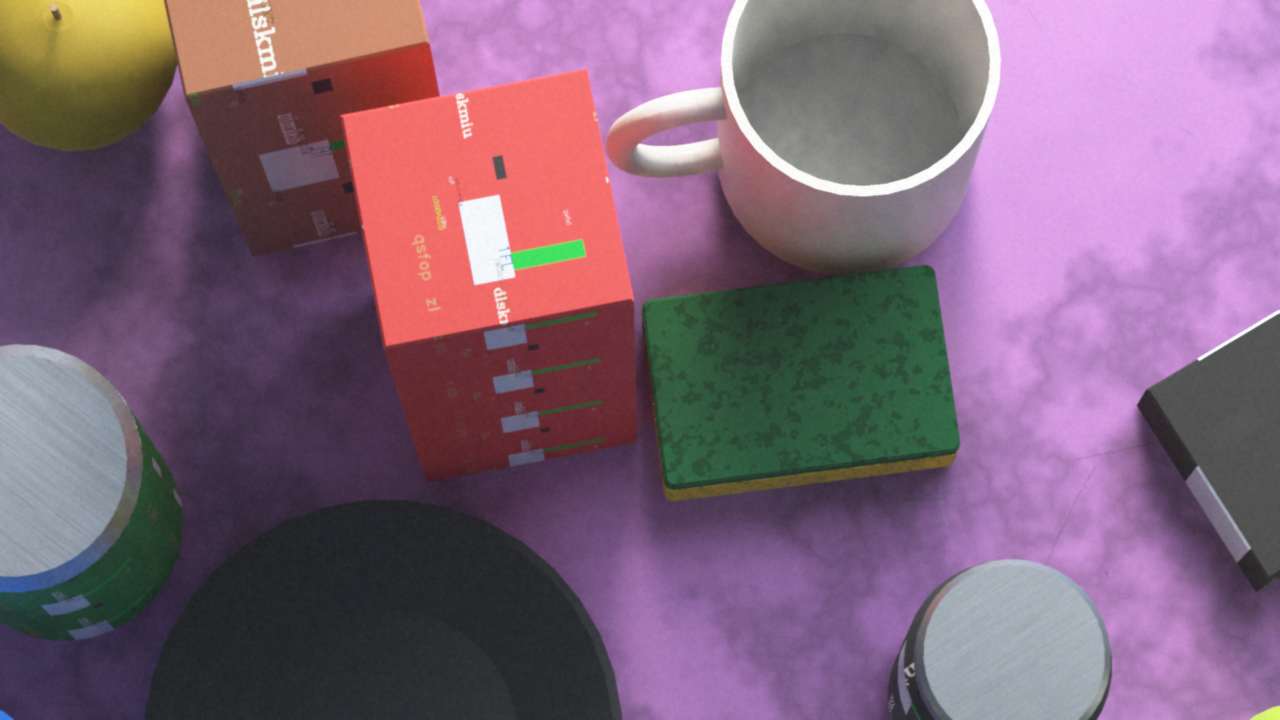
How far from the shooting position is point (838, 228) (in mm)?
1205

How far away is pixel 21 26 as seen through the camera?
1.221 metres

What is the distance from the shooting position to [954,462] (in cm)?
125.3

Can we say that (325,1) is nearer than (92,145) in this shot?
Yes

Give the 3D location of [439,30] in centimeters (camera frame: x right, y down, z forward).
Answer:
(-6.6, -10.8, 128.4)

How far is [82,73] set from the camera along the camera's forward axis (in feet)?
4.005

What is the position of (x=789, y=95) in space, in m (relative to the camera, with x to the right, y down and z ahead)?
(0.049, -0.086, 1.275)

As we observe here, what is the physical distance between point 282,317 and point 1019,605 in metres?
0.274

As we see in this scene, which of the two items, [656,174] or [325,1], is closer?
[325,1]

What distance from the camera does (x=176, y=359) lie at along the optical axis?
1.261 metres

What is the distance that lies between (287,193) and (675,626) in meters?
0.185

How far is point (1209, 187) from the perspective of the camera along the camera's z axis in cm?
127.2

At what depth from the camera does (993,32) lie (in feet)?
3.855

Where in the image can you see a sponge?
(800, 383)

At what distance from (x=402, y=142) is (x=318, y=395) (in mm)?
209

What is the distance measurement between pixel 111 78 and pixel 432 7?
11.8 cm

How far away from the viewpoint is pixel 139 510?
1152 millimetres
